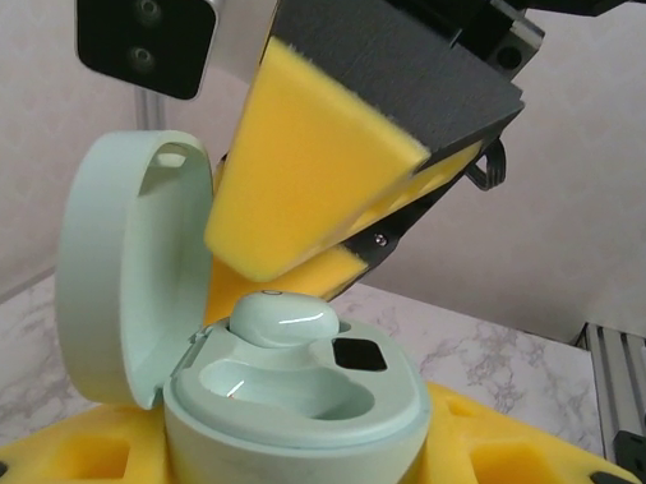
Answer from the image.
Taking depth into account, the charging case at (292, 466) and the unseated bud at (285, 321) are 0.04 m apart.
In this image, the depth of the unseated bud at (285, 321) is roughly 0.09 m.
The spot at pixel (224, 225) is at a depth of 0.09 m.
